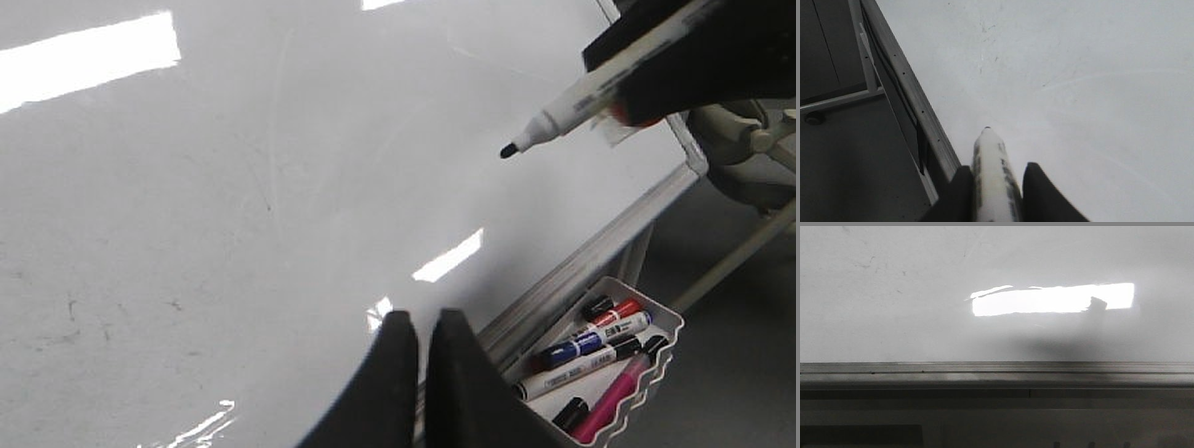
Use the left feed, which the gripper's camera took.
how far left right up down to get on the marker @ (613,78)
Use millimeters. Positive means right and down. 76, -15
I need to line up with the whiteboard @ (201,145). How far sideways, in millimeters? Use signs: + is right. -96
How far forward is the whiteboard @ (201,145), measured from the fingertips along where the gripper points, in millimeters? 179
